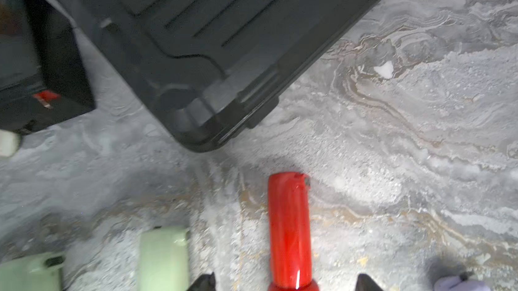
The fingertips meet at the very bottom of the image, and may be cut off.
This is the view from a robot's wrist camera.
side shift to align with the red flashlight = 4 mm to the right
axial distance tip to the red flashlight = 61 mm
